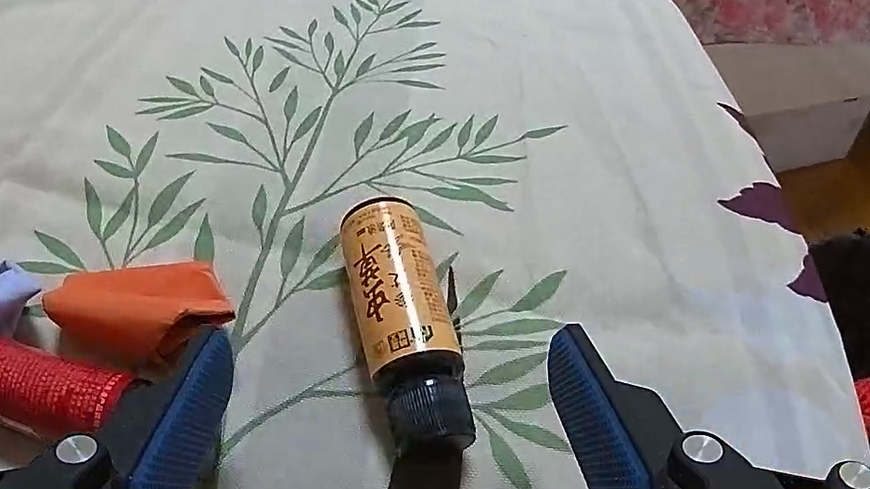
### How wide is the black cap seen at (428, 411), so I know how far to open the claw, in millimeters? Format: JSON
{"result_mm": 19}

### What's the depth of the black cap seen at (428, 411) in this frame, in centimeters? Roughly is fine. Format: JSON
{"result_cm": 12}

